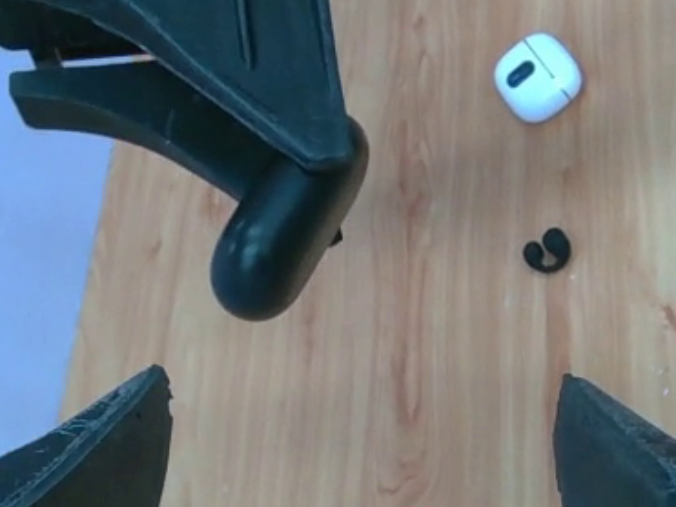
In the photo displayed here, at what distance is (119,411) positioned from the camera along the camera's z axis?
12.0 cm

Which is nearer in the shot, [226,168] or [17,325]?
[226,168]

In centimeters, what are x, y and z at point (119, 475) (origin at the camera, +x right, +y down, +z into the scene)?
(-3.2, 3.3, 11.6)

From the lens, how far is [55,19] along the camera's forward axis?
254 millimetres

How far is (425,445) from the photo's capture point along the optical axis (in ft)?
1.470

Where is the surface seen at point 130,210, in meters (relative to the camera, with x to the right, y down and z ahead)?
(-0.182, -0.037, 0.704)

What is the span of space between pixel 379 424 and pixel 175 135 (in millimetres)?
266

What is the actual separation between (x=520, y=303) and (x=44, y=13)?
292 mm

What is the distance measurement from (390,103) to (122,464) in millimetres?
472

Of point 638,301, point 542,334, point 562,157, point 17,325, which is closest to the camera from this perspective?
point 638,301

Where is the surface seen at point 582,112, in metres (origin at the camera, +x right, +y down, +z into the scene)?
(0.145, -0.083, 0.465)

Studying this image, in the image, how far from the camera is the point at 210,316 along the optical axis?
595mm

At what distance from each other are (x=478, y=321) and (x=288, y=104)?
0.276 meters

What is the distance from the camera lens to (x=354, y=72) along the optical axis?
59.5cm

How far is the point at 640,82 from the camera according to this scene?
450mm

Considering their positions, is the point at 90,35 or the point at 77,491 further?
the point at 90,35

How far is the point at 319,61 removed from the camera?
216 mm

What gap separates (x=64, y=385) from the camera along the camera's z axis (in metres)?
0.673

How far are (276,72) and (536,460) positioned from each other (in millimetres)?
276

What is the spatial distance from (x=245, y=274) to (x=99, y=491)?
105 millimetres

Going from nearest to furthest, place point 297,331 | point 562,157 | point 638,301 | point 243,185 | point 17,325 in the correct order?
point 243,185 → point 638,301 → point 562,157 → point 297,331 → point 17,325

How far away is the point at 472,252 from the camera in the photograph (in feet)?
1.562

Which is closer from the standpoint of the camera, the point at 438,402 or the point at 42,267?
the point at 438,402
